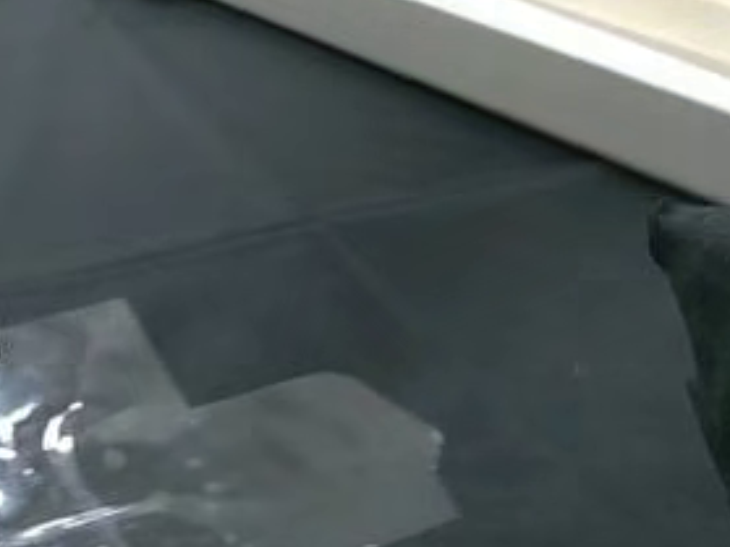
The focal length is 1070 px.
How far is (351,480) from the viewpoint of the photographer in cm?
26.8

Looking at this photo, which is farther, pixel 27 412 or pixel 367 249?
pixel 367 249

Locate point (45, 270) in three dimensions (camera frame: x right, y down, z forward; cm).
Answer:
(-9.7, -0.1, 32.2)

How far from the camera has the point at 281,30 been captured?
0.513m

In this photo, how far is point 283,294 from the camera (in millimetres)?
329

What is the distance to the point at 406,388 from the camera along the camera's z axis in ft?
0.982

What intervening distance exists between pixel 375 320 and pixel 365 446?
5.4 centimetres

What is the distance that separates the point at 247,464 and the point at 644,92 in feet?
0.767

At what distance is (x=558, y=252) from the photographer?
0.371m

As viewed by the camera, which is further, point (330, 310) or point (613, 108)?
point (613, 108)

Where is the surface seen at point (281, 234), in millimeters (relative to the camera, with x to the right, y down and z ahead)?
(-27, -13, 358)

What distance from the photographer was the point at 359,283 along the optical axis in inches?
13.32

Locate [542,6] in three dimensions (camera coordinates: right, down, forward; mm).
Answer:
(79, -118, 468)

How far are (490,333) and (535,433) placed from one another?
43mm

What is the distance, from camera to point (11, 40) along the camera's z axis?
0.465 m

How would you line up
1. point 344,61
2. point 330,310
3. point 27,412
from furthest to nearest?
point 344,61, point 330,310, point 27,412

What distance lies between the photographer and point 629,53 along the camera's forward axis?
1.434 feet

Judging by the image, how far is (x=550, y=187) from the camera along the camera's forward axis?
16.10 inches

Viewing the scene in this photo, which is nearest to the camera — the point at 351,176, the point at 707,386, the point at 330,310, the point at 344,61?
the point at 707,386

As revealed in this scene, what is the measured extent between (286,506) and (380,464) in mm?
28

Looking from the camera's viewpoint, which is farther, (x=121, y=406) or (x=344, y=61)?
(x=344, y=61)

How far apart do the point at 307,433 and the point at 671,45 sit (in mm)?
254

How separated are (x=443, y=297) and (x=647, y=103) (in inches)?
5.35
